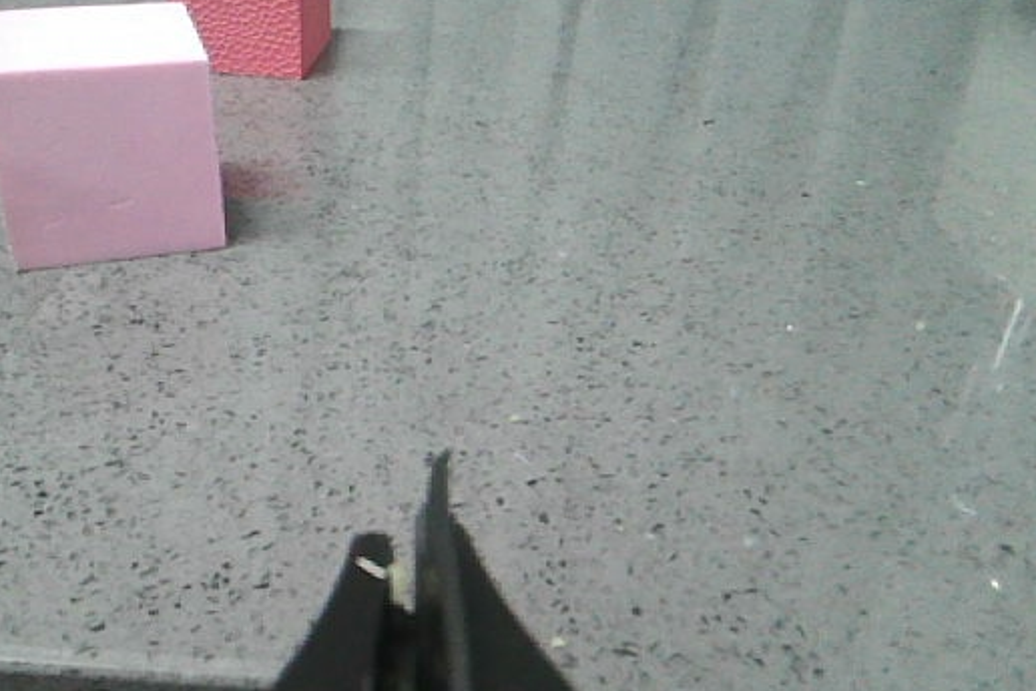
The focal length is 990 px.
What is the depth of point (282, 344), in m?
0.26
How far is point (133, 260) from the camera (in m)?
0.30
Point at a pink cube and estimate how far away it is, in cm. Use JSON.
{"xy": [93, 95], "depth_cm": 27.2}
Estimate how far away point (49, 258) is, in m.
0.29
